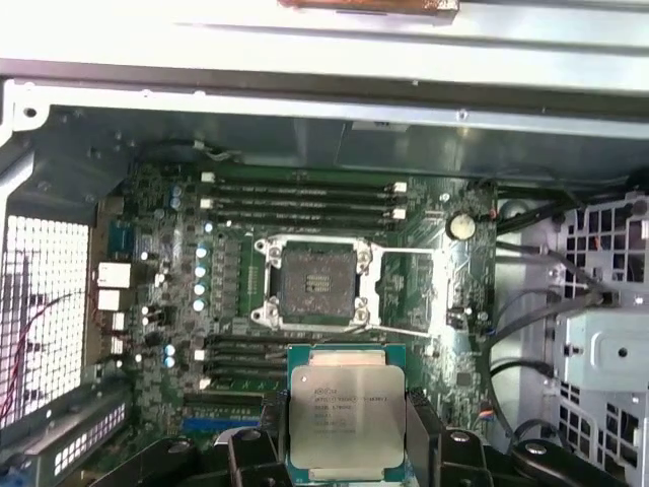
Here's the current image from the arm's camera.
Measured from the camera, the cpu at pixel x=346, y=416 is 0.15 metres away.
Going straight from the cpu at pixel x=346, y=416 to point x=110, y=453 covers 0.20 metres.
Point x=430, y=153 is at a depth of 0.26 metres.
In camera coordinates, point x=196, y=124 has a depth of 0.22 metres.
